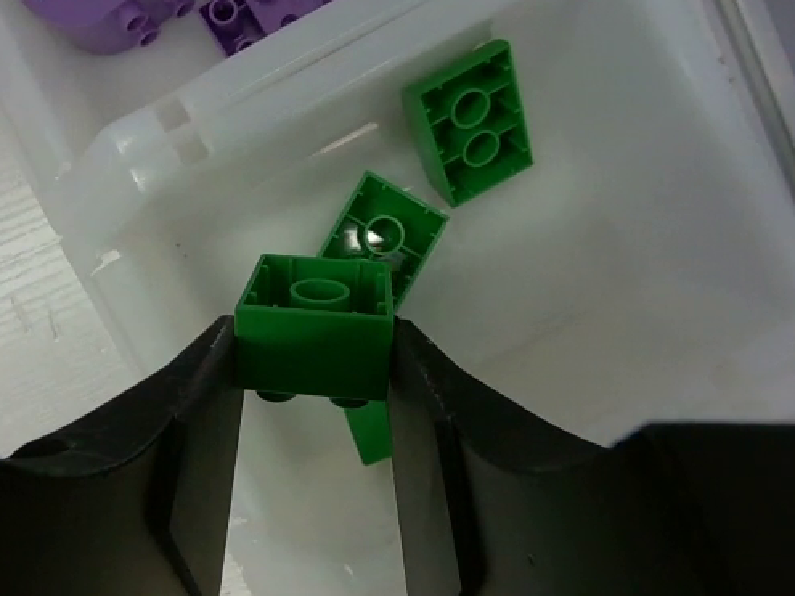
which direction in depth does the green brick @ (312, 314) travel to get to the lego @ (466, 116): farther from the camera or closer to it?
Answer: Farther.
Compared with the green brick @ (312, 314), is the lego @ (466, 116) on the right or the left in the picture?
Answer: Right.
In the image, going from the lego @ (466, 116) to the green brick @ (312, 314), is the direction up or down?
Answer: Down.
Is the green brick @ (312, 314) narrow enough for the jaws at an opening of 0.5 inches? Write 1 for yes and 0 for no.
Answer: 0
